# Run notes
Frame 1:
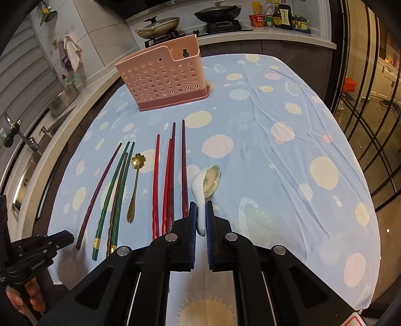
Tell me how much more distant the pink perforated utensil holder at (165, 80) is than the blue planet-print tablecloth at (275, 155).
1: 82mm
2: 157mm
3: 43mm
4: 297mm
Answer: 1
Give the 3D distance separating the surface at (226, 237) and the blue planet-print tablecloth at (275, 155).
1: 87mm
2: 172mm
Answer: 2
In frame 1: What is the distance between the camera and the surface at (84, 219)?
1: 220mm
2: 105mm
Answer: 1
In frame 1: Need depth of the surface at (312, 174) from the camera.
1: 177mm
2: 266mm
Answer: 1
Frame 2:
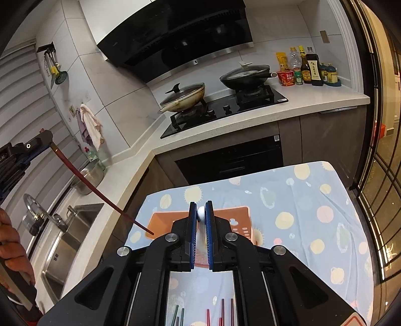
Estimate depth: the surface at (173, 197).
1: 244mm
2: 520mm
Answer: 2
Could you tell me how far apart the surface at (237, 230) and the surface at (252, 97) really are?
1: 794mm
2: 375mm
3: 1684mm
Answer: 1
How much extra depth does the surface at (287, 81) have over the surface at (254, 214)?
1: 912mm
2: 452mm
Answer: 2
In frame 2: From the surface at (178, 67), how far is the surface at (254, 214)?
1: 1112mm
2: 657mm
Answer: 1
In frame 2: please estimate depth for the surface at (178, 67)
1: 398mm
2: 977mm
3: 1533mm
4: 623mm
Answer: 2
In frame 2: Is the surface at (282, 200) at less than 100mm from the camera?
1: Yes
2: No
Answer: 2
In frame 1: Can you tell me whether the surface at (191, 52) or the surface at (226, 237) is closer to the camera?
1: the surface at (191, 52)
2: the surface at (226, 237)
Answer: 2
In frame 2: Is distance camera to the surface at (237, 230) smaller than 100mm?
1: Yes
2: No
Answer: 2
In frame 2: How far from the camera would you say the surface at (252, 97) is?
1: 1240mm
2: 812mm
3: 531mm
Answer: 2
